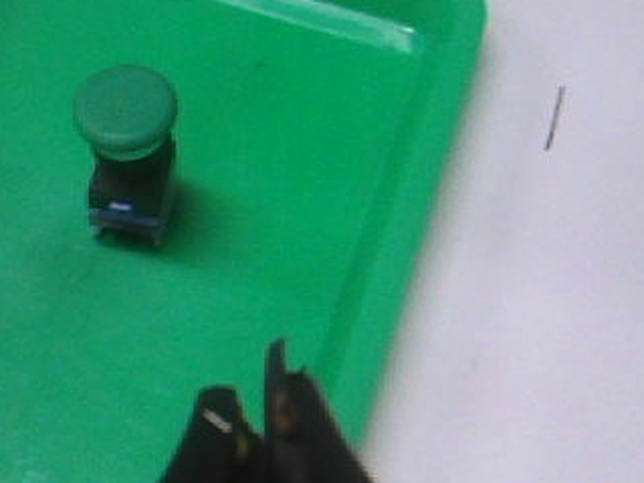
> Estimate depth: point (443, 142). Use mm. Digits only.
414
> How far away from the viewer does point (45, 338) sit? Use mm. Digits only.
380
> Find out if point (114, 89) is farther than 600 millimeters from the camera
nope
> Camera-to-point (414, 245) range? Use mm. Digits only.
388
